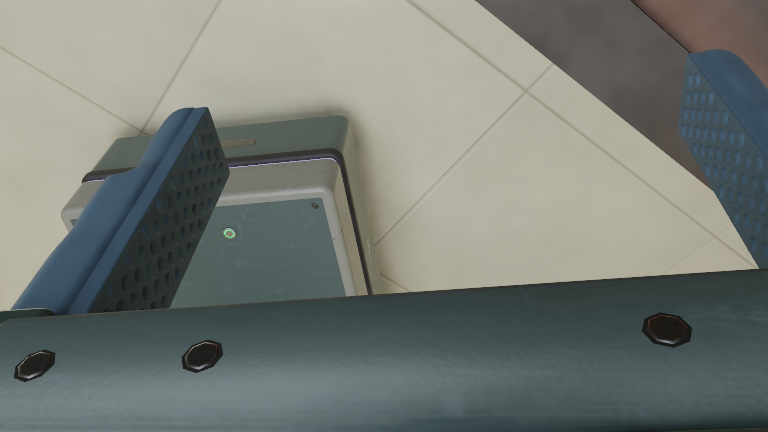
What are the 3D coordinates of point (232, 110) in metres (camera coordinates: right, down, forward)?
(-0.274, -0.191, 1.207)

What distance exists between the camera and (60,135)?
49.68 inches

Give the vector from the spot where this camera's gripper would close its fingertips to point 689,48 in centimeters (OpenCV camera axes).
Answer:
(12.3, -5.1, 13.8)

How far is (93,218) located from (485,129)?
1107mm

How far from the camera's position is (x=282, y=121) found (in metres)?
1.171

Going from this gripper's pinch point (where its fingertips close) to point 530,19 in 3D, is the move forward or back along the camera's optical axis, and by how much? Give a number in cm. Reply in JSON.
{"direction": "forward", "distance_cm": 12.9}

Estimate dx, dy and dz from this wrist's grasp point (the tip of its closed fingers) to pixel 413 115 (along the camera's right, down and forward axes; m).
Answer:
(0.039, -0.155, 1.028)

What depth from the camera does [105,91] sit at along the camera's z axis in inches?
47.25

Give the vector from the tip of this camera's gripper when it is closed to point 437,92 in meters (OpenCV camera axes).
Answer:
(0.079, -0.191, 0.999)

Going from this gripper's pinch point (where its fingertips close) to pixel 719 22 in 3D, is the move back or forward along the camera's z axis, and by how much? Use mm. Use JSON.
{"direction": "forward", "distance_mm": 130}

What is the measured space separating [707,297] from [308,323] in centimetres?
4.4

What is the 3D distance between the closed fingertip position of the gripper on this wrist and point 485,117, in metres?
1.046

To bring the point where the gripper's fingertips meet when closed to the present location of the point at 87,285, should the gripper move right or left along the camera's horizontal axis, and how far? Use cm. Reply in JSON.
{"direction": "left", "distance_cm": 6.3}

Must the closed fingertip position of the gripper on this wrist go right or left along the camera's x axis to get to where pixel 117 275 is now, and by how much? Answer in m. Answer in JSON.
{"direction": "left", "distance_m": 0.060}

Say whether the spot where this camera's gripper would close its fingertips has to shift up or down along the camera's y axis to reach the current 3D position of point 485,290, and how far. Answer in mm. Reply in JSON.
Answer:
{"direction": "down", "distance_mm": 32}

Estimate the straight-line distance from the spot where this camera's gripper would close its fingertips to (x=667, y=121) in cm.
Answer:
19.7

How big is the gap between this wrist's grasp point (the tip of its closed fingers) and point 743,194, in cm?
6.8

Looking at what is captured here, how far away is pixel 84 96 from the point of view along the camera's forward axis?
1.209 metres

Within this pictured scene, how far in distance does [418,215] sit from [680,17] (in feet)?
3.397

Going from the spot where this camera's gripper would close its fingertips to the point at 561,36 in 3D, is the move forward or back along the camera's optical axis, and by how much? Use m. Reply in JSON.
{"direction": "forward", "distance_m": 0.133}
